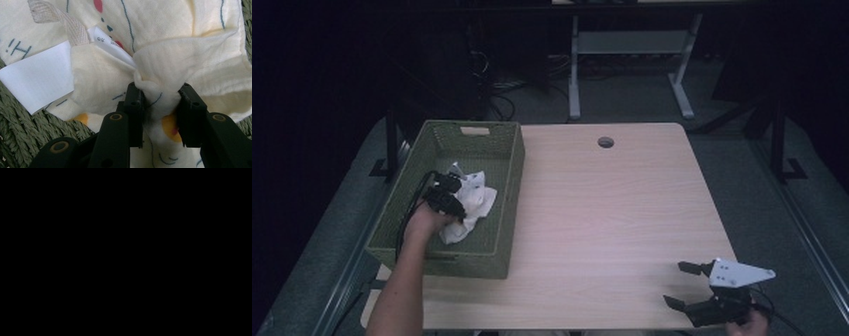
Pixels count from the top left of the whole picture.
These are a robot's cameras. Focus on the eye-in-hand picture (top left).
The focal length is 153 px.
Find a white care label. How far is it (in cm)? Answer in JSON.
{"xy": [36, 82], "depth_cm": 9.7}
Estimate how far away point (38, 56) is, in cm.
9.5
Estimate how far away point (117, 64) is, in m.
0.10
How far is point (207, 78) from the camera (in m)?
0.10
